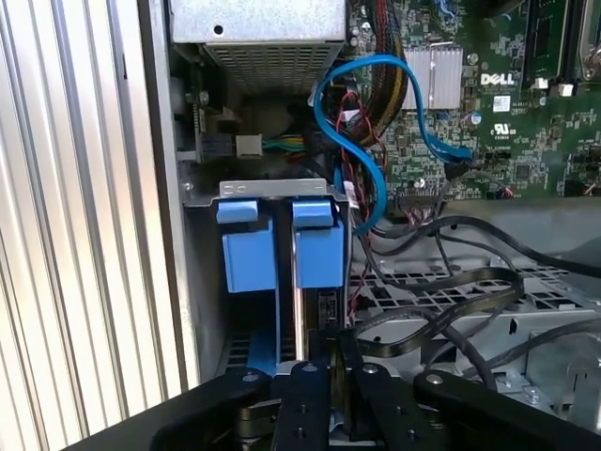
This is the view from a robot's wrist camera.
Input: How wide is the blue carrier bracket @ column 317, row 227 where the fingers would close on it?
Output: 0.8 inches.
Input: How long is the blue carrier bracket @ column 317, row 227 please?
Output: 1.5 inches.
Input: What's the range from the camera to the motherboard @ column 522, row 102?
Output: 11.4 inches.
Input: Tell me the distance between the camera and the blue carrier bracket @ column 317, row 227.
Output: 6.3 inches.
